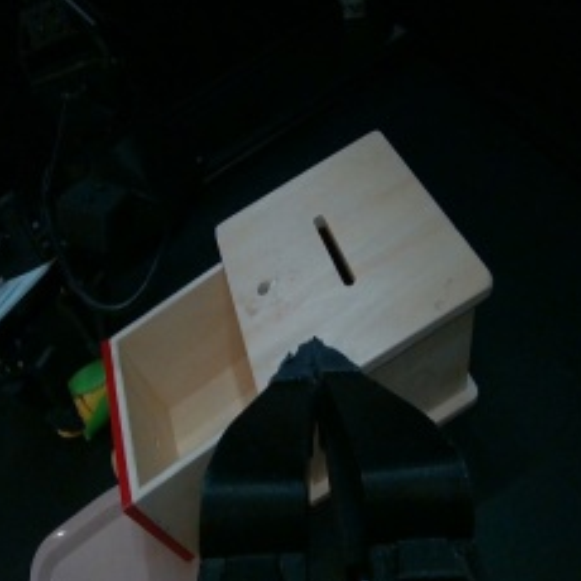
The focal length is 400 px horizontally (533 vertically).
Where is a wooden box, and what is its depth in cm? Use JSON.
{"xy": [354, 253], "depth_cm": 27.3}
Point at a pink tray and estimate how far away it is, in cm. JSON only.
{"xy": [102, 572], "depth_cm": 32.6}
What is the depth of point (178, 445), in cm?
35.4
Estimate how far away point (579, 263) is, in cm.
34.6
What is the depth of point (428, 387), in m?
0.285
